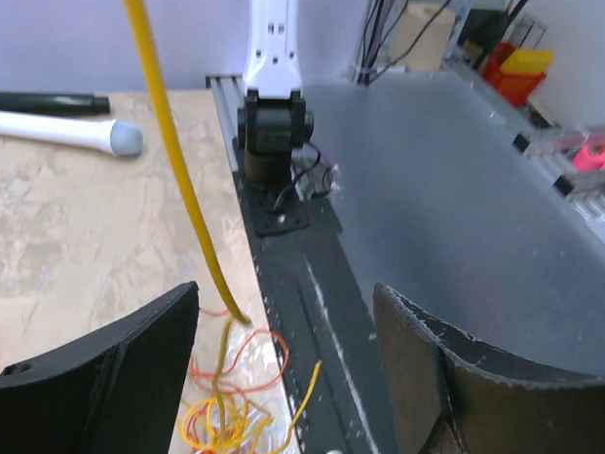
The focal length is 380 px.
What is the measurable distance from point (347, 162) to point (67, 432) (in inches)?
21.95

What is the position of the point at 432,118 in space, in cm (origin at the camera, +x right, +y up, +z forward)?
(24.4, 20.5, 71.4)

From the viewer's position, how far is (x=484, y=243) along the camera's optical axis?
0.517 meters

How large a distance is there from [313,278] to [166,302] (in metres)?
0.335

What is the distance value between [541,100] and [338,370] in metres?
2.632

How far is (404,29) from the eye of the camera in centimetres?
79.0

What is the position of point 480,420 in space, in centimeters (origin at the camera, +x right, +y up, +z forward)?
(2.9, -3.2, 6.1)

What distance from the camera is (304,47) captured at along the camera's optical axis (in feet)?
2.346

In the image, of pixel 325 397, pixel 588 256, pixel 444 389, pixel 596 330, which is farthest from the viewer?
pixel 588 256

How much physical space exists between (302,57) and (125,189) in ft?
1.388

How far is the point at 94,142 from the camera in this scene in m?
0.529

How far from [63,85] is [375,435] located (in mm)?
707

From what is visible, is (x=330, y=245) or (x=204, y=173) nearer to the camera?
(x=330, y=245)

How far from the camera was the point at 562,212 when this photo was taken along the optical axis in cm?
58.2

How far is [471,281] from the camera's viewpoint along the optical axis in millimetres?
471

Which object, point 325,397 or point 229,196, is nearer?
point 325,397

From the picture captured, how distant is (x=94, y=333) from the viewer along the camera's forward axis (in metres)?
0.095

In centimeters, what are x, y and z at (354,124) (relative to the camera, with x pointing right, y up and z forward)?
(9.1, 18.0, 66.9)

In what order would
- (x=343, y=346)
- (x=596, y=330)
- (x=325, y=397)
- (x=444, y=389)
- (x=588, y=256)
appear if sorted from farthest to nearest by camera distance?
(x=588, y=256), (x=596, y=330), (x=343, y=346), (x=325, y=397), (x=444, y=389)

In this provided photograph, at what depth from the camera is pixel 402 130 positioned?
26.61 inches

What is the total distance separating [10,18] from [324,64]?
512mm

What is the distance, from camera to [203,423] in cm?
33.8

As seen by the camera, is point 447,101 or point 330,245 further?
point 447,101
